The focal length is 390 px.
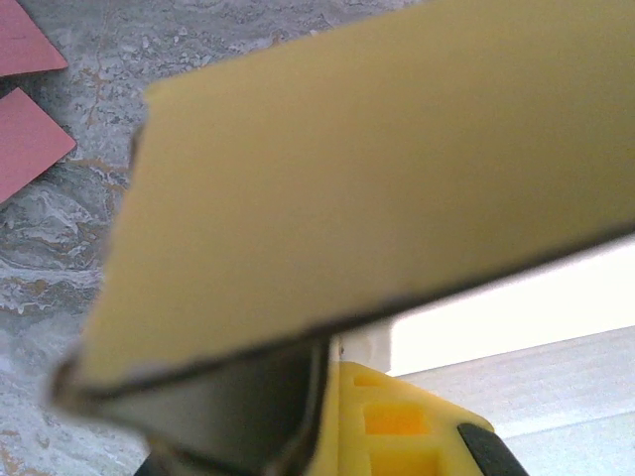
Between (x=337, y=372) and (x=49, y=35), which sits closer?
(x=337, y=372)

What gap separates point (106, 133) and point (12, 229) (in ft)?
0.17

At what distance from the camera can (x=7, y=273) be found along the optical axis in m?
0.15

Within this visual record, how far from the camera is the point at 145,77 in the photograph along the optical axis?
13.7 cm

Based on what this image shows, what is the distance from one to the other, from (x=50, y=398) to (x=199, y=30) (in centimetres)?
15.1

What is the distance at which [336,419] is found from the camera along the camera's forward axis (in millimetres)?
64

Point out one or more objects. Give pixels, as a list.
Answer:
- tan panel [377, 178]

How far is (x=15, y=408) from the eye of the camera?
15.3 cm

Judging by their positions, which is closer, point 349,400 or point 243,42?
point 349,400

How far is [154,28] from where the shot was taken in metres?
0.13

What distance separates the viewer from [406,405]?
69 millimetres

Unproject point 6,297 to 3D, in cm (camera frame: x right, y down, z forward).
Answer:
(-12.2, 2.3, 14.8)

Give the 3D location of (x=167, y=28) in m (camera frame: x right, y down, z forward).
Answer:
(-0.054, -0.073, 0.134)

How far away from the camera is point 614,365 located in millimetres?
140

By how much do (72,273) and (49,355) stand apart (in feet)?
0.12

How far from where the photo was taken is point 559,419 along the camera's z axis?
5.70 inches

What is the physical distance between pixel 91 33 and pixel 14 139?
0.05m

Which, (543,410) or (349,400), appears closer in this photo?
(349,400)
